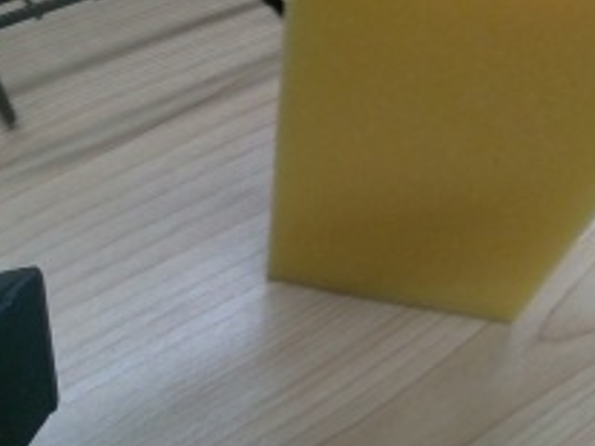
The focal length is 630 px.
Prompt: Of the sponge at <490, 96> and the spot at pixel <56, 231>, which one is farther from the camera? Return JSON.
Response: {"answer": "spot at pixel <56, 231>"}

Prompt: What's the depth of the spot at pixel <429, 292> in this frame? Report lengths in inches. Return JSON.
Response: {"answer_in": 6.4}

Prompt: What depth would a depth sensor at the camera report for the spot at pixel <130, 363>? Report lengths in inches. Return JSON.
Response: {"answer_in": 6.1}

